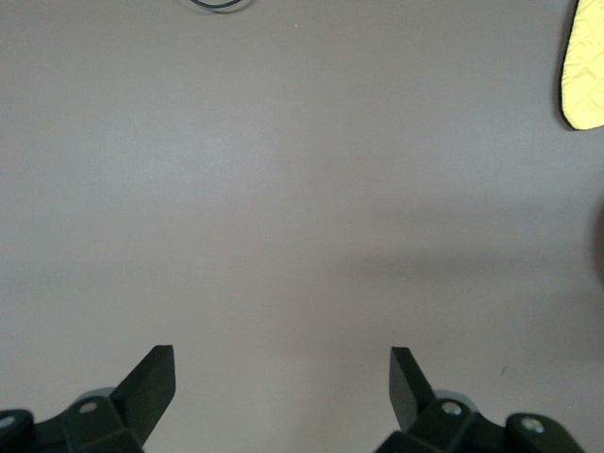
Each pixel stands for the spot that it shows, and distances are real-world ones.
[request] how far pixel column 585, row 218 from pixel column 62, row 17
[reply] 36.0 inches
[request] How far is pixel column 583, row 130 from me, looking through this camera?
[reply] 23.1 inches
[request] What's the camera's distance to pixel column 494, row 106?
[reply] 23.0 inches
